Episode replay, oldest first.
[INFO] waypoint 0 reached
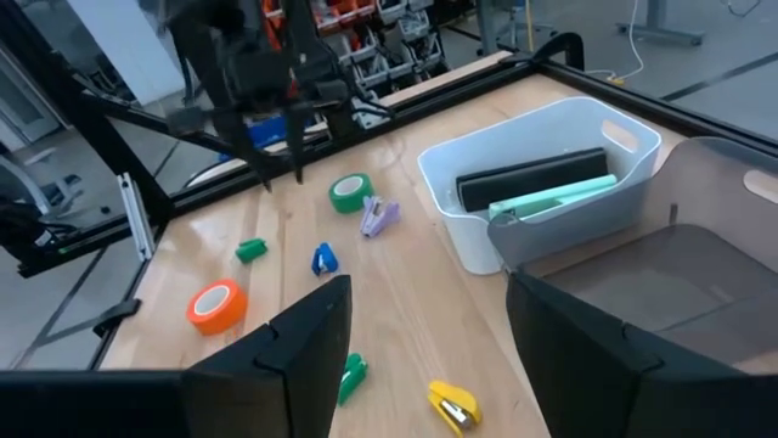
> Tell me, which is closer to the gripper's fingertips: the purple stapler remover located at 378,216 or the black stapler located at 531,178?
black stapler
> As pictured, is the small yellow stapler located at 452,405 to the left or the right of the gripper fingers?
right
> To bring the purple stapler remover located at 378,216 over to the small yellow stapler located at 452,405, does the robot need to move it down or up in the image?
down
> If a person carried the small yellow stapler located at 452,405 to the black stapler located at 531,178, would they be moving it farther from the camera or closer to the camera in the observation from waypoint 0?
farther
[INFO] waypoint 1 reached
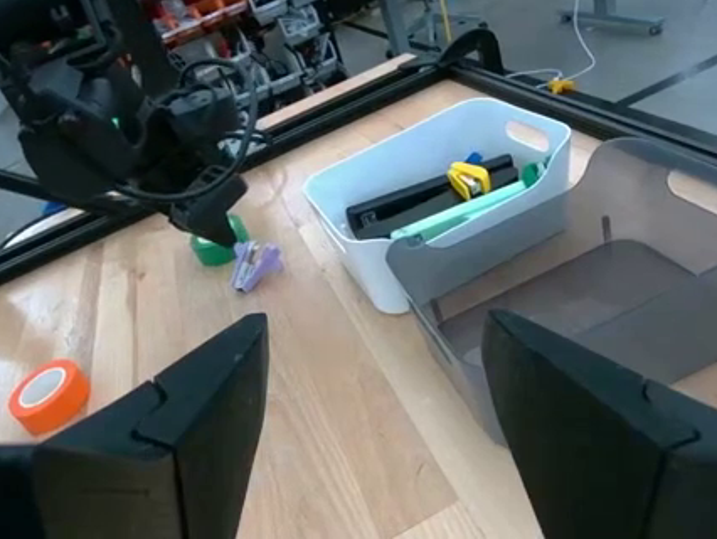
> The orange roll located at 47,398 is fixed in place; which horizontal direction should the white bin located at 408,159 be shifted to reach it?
left
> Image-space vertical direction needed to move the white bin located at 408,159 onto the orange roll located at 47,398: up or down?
down
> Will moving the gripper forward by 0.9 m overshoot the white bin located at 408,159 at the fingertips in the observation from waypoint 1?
yes
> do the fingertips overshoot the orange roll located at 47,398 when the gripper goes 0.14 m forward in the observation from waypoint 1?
no
